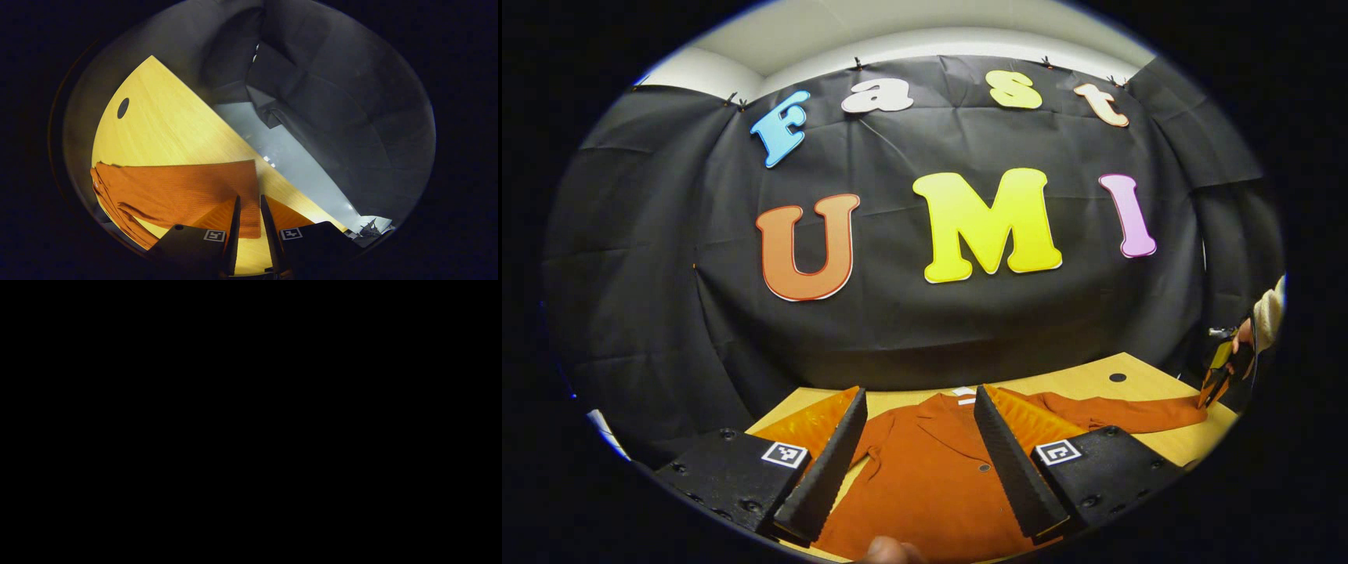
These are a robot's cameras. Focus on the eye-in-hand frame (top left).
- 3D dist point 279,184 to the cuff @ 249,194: 4 centimeters
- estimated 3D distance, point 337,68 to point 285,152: 82 centimeters
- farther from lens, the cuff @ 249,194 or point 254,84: point 254,84
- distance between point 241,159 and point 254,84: 75 centimeters
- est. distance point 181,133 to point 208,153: 5 centimeters
